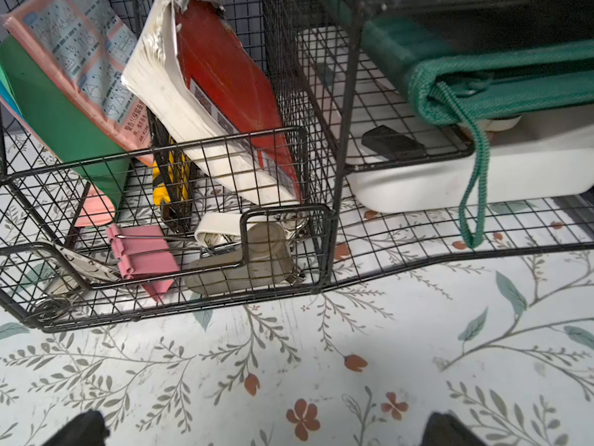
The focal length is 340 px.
Could you check which is nearer to the camera, pixel (x=41, y=317) or pixel (x=157, y=69)?
Answer:
Should be pixel (x=157, y=69).
Estimate the distance from the camera to pixel (x=313, y=332). (Unit: centimeters)
Answer:
Close to 19.8 centimetres.
How far from the camera would you say pixel (x=316, y=423) is? (Unit: centimeters)
Answer:
Around 16.6 centimetres.
Pixel (x=140, y=181) or pixel (x=103, y=356), farther from camera?
Answer:
Pixel (x=140, y=181), by depth.
Find the real distance, not the image one, between pixel (x=41, y=317) and pixel (x=519, y=222). (Unit: centimeters)
Answer:
They're about 32.3 centimetres apart.
